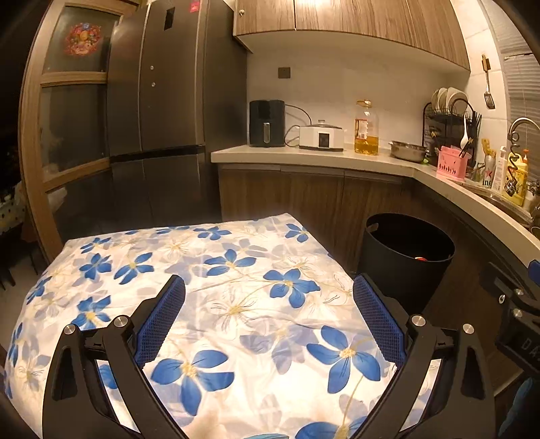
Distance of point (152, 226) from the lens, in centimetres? 108.1
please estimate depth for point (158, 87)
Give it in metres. 0.740
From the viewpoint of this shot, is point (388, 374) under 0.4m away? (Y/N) Y.
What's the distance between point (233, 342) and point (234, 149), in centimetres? 105.3
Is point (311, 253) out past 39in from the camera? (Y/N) N.
